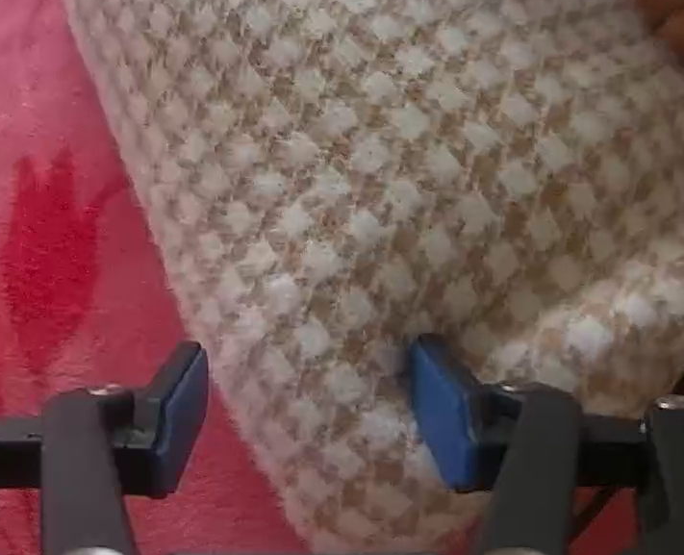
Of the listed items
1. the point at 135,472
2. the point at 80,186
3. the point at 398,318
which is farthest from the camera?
the point at 80,186

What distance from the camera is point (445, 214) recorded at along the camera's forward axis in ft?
0.47

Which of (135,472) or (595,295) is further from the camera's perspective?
(595,295)

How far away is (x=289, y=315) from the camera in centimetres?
14.5

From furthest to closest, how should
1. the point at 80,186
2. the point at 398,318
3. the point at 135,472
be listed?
the point at 80,186, the point at 398,318, the point at 135,472

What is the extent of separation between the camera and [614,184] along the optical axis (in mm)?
150

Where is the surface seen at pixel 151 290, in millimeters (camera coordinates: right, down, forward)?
(-58, 5, 213)

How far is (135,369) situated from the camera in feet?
0.66

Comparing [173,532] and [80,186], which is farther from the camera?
[80,186]

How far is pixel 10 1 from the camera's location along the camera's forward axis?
27.3 centimetres

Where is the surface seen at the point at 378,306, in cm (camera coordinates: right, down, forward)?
(0.7, 0.6, 14.2)

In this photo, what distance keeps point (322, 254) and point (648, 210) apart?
0.08 metres

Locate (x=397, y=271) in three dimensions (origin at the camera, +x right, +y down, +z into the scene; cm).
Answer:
(1.1, -0.1, 14.2)

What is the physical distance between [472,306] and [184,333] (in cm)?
9.6

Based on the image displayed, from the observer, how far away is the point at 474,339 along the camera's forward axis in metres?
0.15

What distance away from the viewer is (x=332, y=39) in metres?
0.15

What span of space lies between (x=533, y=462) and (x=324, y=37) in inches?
4.22

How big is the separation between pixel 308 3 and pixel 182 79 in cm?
3.6

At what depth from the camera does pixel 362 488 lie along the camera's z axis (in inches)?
5.52

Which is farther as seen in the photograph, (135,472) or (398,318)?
(398,318)

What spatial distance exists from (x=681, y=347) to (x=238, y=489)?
0.12 meters

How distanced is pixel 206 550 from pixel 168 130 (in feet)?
0.36

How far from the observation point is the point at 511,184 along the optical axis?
14.5 centimetres
